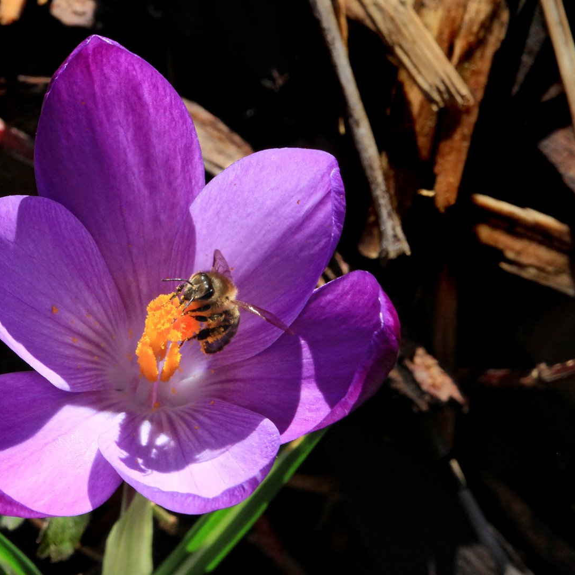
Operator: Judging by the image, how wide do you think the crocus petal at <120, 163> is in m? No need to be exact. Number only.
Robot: 0.02
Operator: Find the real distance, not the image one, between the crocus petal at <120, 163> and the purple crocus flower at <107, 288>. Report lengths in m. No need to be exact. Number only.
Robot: 0.02
